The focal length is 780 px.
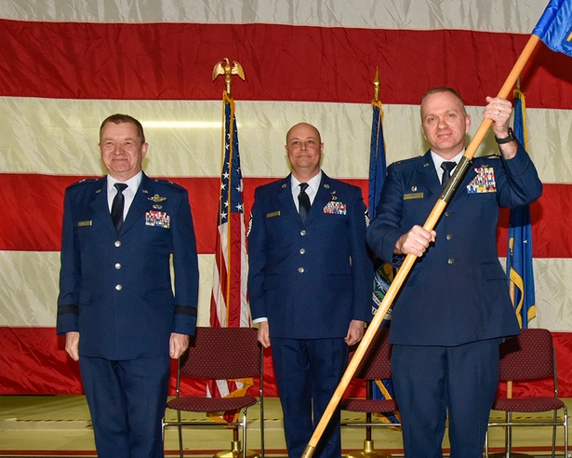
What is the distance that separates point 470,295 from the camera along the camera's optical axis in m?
2.65

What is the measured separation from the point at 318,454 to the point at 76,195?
1.56 meters

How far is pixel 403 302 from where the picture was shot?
2.75 meters

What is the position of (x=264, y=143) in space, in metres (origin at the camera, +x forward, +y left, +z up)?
(5.48, 0.15, 0.59)

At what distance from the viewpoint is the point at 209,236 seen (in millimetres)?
5500

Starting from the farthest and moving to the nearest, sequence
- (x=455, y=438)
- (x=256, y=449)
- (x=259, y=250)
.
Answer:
(x=256, y=449) > (x=259, y=250) > (x=455, y=438)

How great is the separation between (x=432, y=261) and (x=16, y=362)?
3.63 m

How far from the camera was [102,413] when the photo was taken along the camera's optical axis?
301cm

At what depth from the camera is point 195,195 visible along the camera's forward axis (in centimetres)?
549

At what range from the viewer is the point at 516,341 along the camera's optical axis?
13.7 feet

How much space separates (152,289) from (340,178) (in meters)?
2.63

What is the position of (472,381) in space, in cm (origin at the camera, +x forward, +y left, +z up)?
(266, -64, -52)

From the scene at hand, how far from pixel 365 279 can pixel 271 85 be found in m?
2.30

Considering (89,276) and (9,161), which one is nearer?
(89,276)

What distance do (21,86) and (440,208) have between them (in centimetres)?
384

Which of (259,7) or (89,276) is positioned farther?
(259,7)

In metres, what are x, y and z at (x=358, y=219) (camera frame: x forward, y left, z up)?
(3.73, -0.34, 0.05)

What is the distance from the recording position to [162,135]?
5.50m

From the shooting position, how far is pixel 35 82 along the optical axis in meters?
5.48

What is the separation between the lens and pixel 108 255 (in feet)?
10.0

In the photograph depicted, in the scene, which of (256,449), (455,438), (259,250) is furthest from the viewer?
(256,449)

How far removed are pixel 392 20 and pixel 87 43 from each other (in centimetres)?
213
